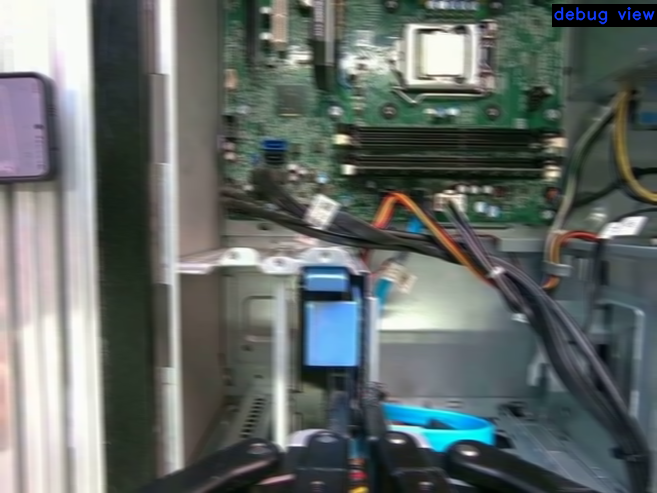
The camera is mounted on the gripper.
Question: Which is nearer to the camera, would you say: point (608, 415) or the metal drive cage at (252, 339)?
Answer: point (608, 415)

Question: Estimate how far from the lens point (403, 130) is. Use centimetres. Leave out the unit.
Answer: 28.7

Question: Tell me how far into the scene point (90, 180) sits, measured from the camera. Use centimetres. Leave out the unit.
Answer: 31.6

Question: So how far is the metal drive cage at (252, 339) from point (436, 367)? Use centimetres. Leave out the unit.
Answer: 14.9

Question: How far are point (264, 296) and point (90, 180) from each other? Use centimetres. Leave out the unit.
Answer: 16.4

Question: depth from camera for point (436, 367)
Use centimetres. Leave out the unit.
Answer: 32.4

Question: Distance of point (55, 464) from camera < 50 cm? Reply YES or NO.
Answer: YES

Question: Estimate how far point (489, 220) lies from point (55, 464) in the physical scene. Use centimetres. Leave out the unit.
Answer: 40.1

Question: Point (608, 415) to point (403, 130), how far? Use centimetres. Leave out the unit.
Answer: 20.6

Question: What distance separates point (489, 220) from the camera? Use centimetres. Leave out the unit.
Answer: 29.9

